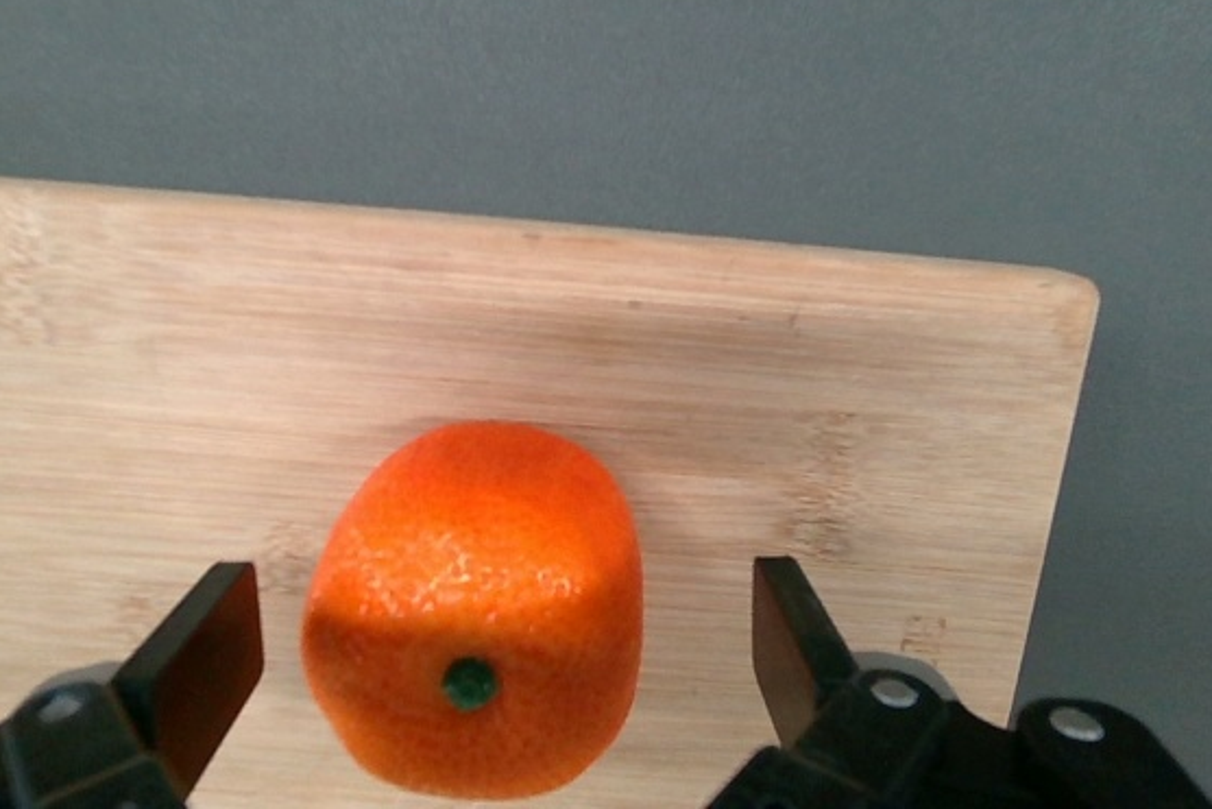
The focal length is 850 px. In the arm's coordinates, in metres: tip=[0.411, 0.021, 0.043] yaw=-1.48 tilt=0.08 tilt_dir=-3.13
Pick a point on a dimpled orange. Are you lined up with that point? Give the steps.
Dimpled orange: pixel (476, 633)
Where the gripper would land: (509, 614)
Offset right in the picture ≈ -0.004 m
Offset up in the picture ≈ 0.009 m (measured in the arm's xy plane; from this camera angle, the point appears below the landing spot)
Picture right, in the arm's axes = (cos(yaw), sin(yaw)) = (cos(-1.48), sin(-1.48)) = (0.091, -0.996)
Picture up, in the arm's axes = (-sin(yaw), cos(yaw)) = (0.996, 0.091)
Move = offset right · picture right + offset up · picture up = -0.004 · (0.091, -0.996) + 0.009 · (0.996, 0.091) = (0.009, 0.005) m
Target = tip + move = (0.411, 0.021) + (0.009, 0.005) = (0.420, 0.026) m
Distance to move = √(0.009² + 0.005²) = 0.010 m
Lined up (within 0.02 m)? 0.010 < 0.02, so yes
